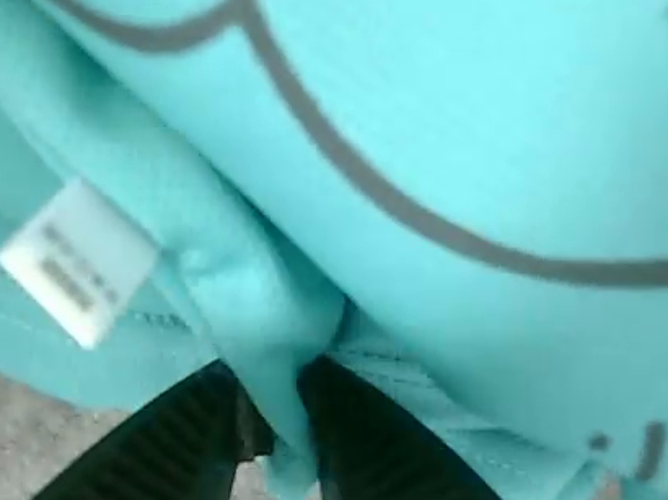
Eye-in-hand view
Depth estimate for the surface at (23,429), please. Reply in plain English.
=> In camera coordinates, the surface at (23,429) has a depth of 0.138 m.
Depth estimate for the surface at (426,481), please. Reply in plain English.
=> In camera coordinates, the surface at (426,481) has a depth of 0.097 m.
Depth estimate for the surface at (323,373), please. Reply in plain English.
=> In camera coordinates, the surface at (323,373) has a depth of 0.121 m.
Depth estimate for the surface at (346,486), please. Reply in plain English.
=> In camera coordinates, the surface at (346,486) has a depth of 0.098 m.
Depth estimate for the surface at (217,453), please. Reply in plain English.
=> In camera coordinates, the surface at (217,453) has a depth of 0.106 m.
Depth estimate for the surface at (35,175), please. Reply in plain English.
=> In camera coordinates, the surface at (35,175) has a depth of 0.104 m.
